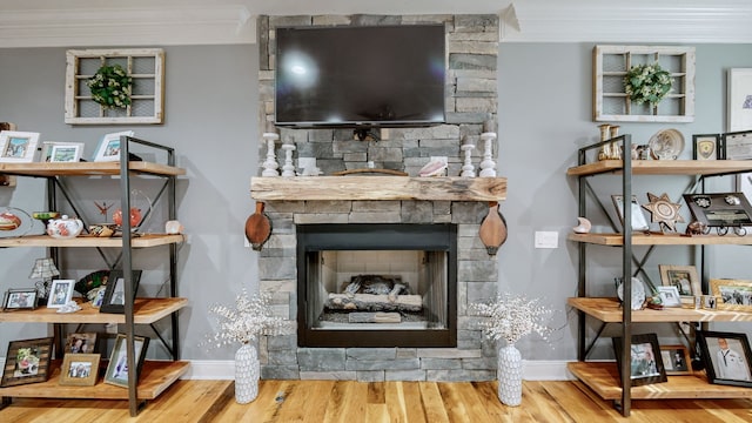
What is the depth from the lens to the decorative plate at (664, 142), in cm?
229.7
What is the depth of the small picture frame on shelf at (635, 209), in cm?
220.7
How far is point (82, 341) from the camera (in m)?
2.31
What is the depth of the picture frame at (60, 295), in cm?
220.1
